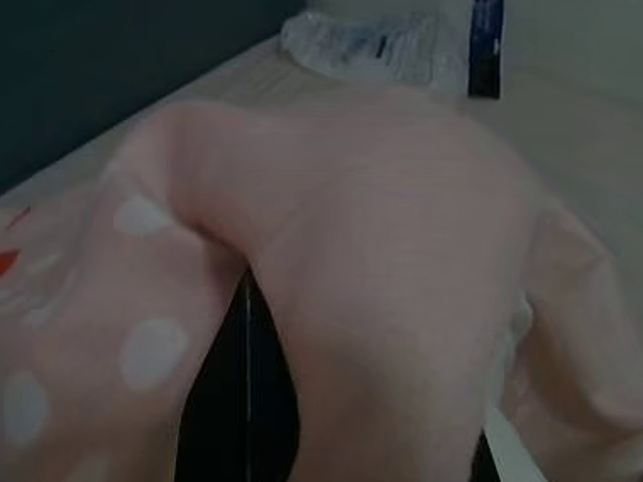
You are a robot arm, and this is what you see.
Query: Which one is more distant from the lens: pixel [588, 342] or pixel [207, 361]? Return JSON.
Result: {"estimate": "pixel [588, 342]"}
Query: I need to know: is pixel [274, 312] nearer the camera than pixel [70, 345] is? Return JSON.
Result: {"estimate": true}
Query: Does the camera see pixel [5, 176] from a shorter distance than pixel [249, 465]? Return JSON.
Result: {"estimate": false}
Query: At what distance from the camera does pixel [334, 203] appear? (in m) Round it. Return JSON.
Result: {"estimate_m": 0.09}
